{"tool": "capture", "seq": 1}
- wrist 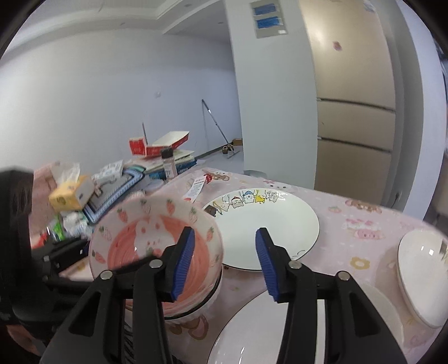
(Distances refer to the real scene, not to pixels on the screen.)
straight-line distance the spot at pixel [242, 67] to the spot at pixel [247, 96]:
13.5 inches
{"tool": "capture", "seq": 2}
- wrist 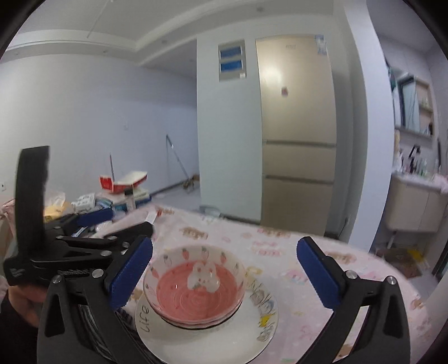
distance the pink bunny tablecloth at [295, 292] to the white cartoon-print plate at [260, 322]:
4.6 inches
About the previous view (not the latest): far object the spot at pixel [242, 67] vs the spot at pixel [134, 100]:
The spot at pixel [134, 100]
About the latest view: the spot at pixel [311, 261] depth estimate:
3.3 inches
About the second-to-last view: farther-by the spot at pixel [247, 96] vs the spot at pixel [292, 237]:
54.3 inches
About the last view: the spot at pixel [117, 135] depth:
86.8 inches
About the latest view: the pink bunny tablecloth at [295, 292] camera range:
10.3 inches
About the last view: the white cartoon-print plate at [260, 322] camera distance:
7.1 inches
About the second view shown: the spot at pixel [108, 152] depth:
82.8 inches
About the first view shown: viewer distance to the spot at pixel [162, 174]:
20.4 inches
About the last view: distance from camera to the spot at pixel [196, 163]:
153.9 inches
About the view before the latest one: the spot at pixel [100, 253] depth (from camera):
5.0 inches
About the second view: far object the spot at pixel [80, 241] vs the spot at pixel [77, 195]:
The spot at pixel [77, 195]
